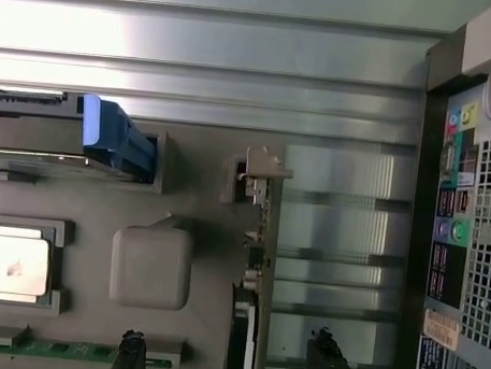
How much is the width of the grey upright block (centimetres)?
2.9 cm
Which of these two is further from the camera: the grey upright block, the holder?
The holder.
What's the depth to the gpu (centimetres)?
22.0 cm, roughly.
